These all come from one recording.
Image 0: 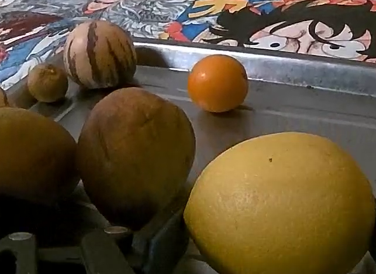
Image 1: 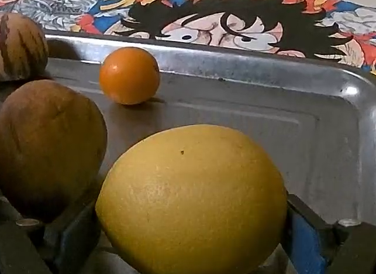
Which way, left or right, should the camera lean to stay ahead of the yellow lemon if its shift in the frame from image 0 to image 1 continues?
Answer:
left
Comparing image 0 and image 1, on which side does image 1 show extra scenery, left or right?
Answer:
right
